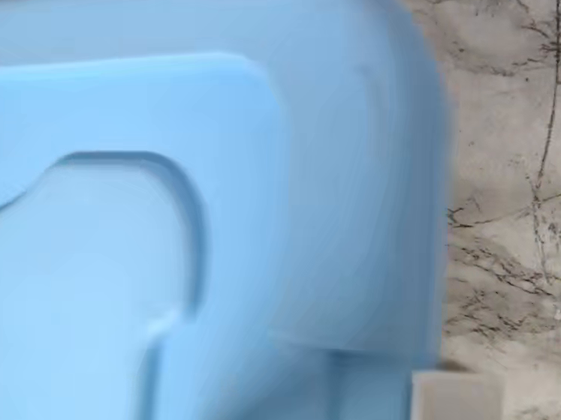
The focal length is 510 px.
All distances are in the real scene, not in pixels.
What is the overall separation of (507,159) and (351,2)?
17.9 centimetres

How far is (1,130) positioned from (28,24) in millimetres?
27

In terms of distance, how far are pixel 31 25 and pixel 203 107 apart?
55mm

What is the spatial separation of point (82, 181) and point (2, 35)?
0.046 meters

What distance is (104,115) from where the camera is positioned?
12.2cm

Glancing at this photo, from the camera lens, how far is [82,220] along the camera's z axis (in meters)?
0.120

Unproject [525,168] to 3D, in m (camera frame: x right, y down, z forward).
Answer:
(0.121, -0.019, 0.241)

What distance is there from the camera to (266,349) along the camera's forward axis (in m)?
0.097

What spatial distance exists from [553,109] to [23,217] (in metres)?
0.229

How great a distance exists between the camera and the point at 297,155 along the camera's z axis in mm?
99

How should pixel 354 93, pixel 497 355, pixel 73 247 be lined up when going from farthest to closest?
pixel 497 355, pixel 73 247, pixel 354 93

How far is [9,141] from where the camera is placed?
0.447 ft

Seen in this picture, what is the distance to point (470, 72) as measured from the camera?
0.850 ft

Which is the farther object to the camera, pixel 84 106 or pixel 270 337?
pixel 84 106

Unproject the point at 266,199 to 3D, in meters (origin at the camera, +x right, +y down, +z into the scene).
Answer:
(-0.002, -0.002, 0.101)

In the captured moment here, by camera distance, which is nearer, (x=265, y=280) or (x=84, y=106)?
(x=265, y=280)

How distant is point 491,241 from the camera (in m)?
0.244

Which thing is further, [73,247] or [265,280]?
[73,247]

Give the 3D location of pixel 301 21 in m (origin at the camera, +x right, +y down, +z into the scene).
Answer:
(0.005, -0.035, 0.101)

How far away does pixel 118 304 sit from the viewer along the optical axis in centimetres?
11.4

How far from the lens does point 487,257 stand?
0.244 metres

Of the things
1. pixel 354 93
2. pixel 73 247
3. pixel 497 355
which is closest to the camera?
pixel 354 93
